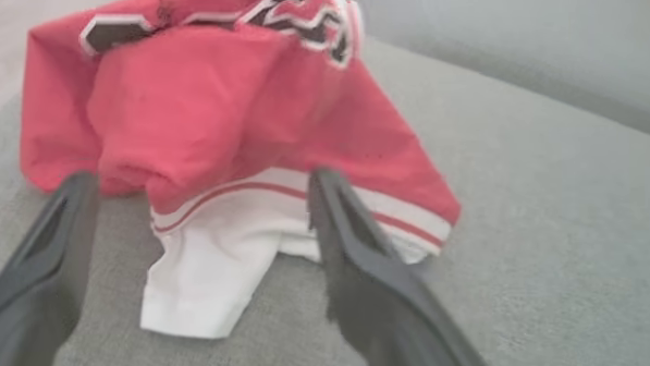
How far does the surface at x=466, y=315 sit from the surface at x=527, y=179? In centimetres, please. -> ~13.6 centimetres.
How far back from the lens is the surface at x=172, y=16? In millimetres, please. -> ~180 millimetres.
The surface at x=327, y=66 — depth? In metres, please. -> ~0.184 metres.
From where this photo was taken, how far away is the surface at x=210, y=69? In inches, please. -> ~6.4 inches.
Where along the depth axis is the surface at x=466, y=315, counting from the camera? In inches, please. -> ~10.6 inches.
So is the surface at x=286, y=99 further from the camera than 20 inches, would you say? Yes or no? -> No.
